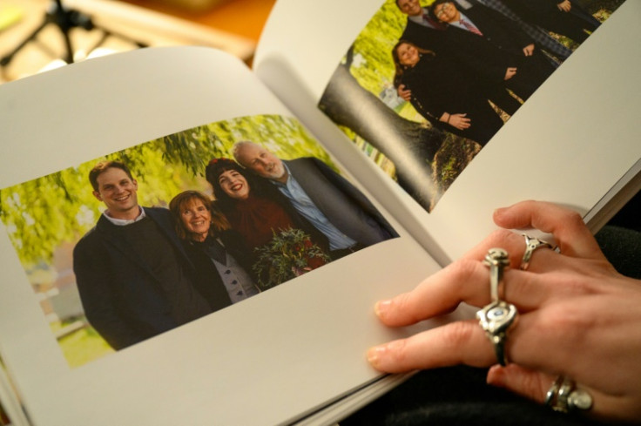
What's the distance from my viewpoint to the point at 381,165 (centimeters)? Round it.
Estimated at 51 centimeters.
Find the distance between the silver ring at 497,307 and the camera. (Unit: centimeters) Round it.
I'd say 41 centimeters.
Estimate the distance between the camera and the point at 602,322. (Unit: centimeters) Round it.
Depth: 40 centimeters.
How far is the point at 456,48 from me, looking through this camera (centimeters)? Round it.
It's about 49 centimeters away.
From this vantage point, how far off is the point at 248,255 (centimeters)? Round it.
I'd say 44 centimeters.
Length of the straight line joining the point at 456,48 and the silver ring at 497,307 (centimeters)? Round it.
My estimate is 16 centimeters.
